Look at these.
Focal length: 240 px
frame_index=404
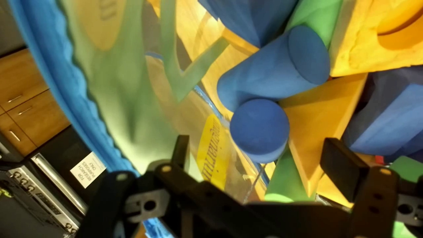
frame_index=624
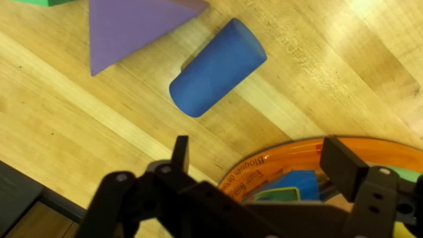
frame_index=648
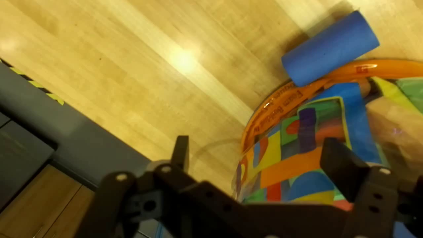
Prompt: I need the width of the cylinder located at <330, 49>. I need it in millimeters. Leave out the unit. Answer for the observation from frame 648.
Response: 35

